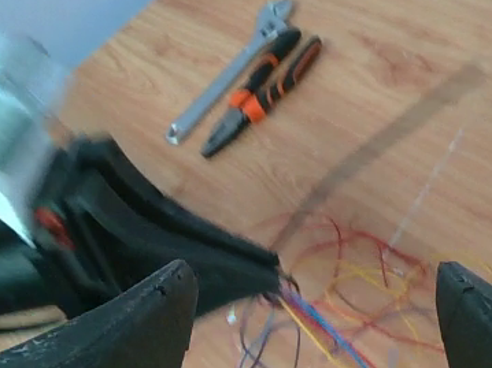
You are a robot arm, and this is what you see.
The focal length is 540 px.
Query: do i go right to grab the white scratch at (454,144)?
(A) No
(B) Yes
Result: B
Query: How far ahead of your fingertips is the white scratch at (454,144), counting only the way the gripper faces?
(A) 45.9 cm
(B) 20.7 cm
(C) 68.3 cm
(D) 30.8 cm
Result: D
